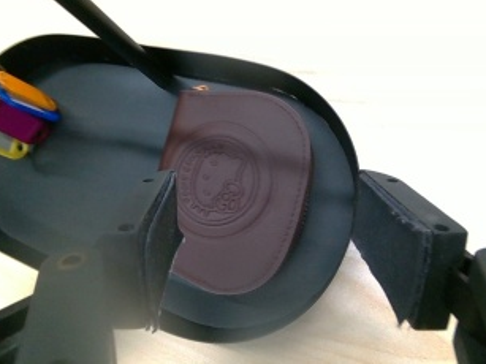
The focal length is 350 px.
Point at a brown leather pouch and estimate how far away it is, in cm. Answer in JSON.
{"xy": [236, 149], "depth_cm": 18.2}
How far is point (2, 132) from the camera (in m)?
0.237
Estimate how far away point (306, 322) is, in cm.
18.4
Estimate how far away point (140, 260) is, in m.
0.072
